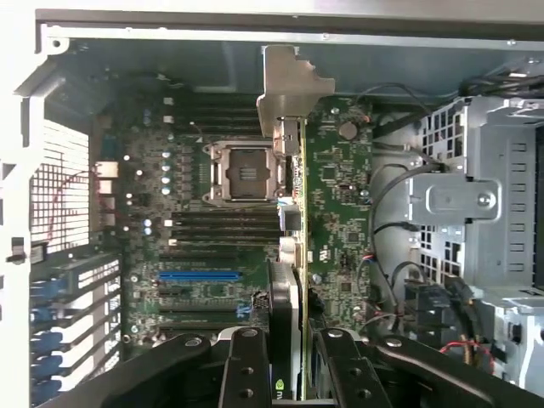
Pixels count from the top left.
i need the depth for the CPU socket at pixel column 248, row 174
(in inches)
approx. 15 in
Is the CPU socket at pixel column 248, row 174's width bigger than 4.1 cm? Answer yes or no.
yes
